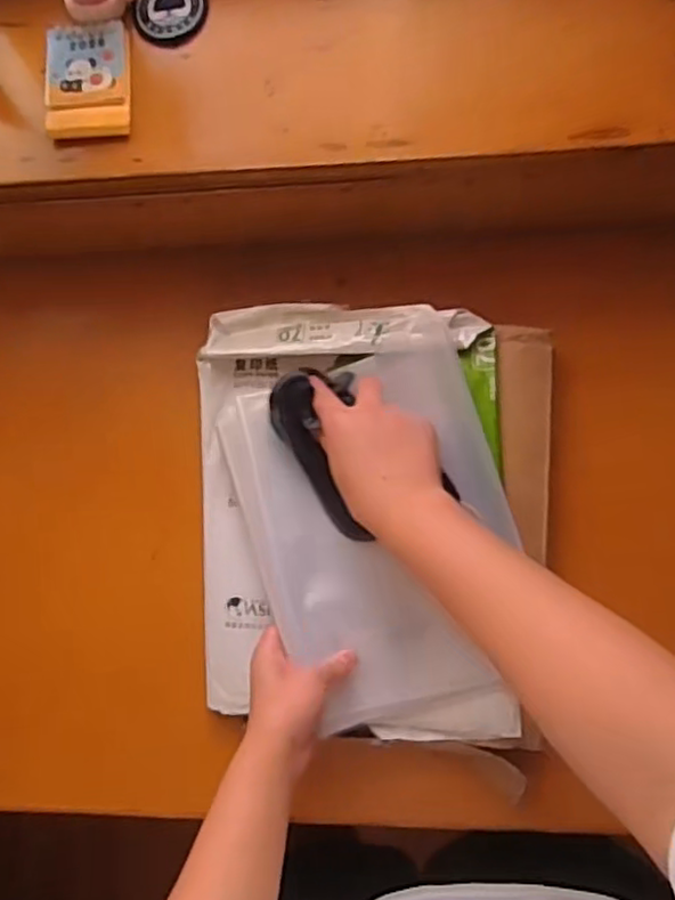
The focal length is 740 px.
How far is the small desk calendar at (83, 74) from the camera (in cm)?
56.3
